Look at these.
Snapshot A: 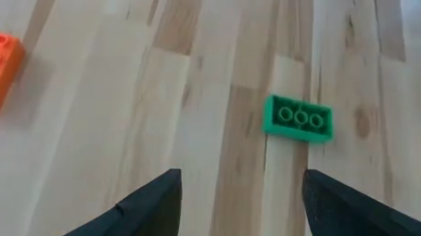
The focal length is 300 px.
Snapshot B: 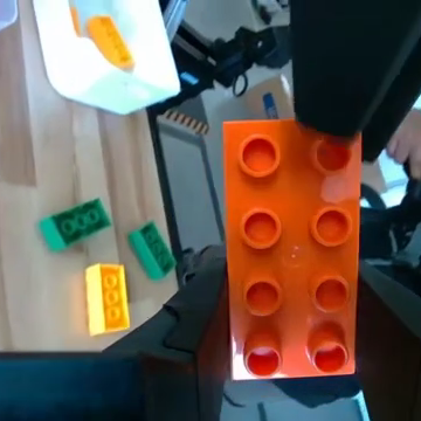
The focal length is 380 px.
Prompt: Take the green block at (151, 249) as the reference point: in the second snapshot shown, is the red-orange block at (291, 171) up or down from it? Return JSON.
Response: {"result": "up"}

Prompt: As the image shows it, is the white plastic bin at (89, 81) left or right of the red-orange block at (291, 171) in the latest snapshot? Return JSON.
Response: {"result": "left"}

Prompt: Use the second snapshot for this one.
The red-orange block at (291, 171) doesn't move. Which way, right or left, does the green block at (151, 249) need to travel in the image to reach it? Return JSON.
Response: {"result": "right"}

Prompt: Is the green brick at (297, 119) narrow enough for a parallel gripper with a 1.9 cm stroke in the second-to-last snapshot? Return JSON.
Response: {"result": false}

